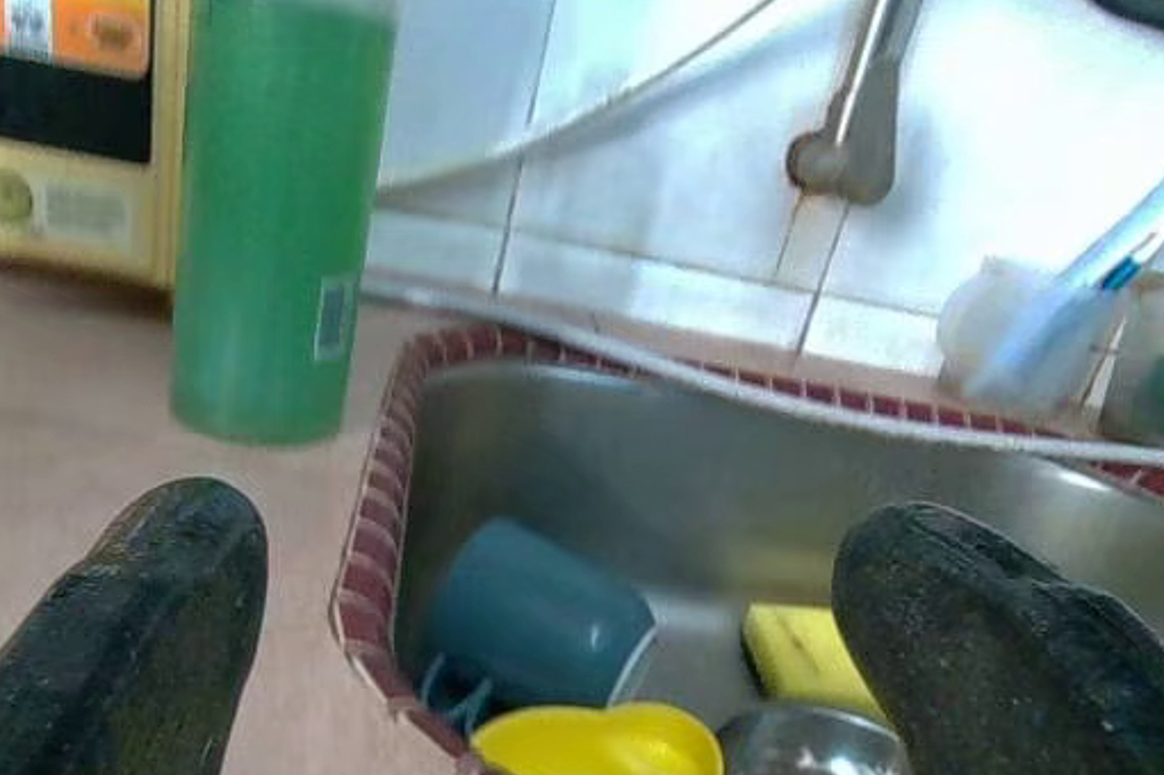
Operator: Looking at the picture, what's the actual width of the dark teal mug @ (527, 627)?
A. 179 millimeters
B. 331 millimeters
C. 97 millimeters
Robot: C
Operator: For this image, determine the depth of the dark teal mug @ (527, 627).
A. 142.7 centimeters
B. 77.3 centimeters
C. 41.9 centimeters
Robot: C
